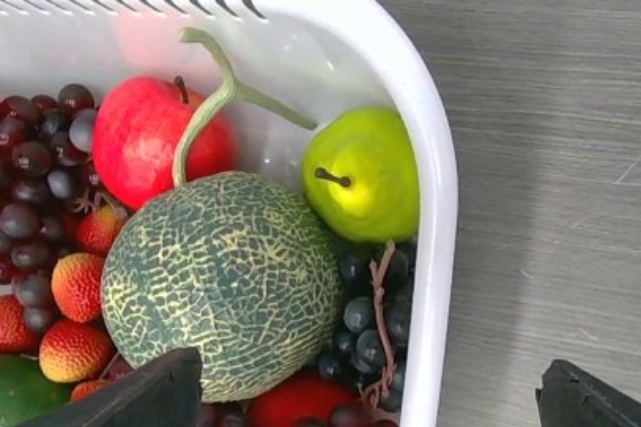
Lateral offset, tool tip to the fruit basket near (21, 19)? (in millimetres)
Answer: Left 166mm
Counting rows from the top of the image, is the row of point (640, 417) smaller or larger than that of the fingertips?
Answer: Larger
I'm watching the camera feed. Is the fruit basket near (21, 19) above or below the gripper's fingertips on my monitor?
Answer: Above
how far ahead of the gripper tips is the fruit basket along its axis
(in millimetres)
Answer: 200mm
